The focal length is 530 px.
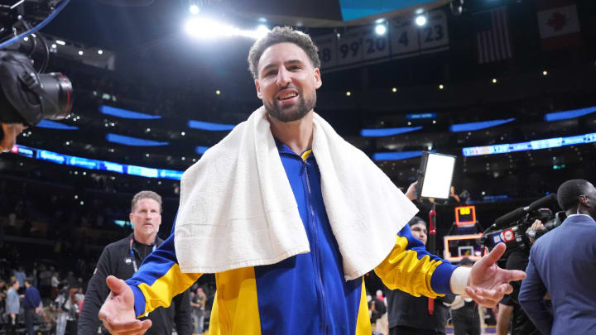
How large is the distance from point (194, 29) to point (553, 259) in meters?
9.52

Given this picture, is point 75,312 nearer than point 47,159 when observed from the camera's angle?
Yes

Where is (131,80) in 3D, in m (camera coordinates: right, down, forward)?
(-9.08, -4.73, 28.89)

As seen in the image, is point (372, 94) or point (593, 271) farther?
point (372, 94)

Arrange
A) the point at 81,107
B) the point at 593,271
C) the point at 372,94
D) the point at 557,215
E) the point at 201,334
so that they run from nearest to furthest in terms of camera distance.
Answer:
the point at 593,271, the point at 557,215, the point at 201,334, the point at 81,107, the point at 372,94

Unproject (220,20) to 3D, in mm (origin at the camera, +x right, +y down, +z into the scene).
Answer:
(-1427, -2717, 9789)

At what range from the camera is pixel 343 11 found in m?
10.1

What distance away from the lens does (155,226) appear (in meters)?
4.45

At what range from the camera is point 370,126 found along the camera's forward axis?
3384 centimetres

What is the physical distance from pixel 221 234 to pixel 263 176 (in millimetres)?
277

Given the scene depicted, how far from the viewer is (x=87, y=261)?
26.3 meters

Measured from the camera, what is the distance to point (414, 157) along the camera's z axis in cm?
3331

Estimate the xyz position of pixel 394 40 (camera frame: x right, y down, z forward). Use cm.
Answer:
(400, -526, 2203)

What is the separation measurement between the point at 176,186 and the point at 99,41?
32.7 ft

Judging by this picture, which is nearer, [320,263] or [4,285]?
[320,263]

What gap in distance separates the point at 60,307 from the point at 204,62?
19.9m

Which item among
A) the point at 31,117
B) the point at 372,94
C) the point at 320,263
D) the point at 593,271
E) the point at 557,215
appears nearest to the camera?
the point at 31,117

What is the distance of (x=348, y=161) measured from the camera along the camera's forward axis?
232 centimetres

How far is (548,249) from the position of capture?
3809 millimetres

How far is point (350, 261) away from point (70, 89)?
1195mm

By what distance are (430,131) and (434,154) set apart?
29.5 m

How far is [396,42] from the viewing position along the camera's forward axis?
2197cm

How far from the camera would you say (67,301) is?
13.9m
